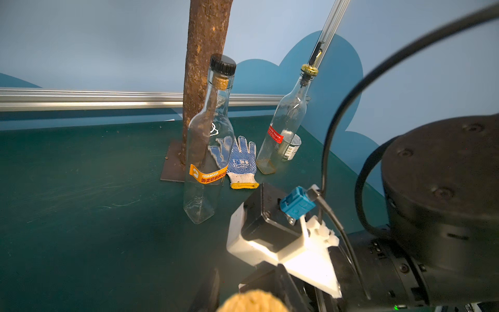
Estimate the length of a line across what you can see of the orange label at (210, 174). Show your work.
Actual span ≈ 5.4 cm
Edges: (189, 173), (225, 175)
Apparent span = √((225 - 189)² + (175 - 173)²) = 36 px
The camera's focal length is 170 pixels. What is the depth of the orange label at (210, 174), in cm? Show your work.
Distance = focal length · actual span / apparent span = 170 · 5.4 / 36 = 25.5 cm
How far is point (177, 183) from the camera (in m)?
0.38
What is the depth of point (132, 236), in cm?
29.1
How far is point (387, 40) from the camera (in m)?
0.53
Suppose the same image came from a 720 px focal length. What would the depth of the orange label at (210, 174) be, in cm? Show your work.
Distance = focal length · actual span / apparent span = 720 · 5.4 / 36 = 108.0 cm
